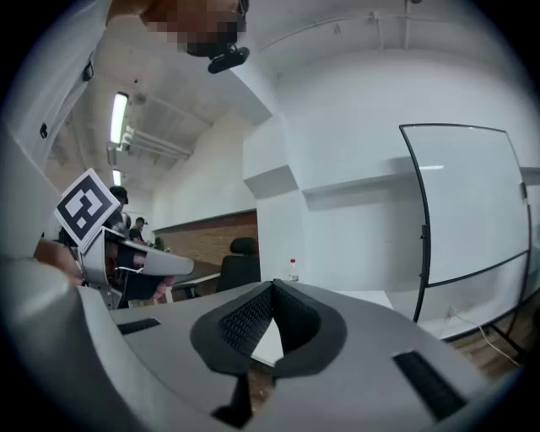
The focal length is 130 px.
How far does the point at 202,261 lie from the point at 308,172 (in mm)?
1926

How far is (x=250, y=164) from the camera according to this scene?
95.8 centimetres

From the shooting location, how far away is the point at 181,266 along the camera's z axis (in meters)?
0.160

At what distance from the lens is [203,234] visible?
1802 millimetres

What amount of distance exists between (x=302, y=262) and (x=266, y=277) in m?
0.340

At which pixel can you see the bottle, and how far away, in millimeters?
(293, 271), 778 millimeters

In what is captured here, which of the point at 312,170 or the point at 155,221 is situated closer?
the point at 312,170

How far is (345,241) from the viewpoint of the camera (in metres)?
0.869

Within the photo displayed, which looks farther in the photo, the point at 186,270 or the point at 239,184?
the point at 239,184

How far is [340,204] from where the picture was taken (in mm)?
910

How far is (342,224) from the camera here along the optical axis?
2.927 ft

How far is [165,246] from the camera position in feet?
9.079

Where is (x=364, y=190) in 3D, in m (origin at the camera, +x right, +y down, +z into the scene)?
(0.698, -0.191, 0.823)

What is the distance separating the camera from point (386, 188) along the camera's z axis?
0.743 m

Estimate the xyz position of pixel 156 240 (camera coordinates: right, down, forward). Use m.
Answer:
(-3.410, 0.745, 2.984)

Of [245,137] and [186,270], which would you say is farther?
[245,137]

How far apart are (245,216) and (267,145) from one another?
0.786 m

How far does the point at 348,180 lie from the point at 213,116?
2202 mm
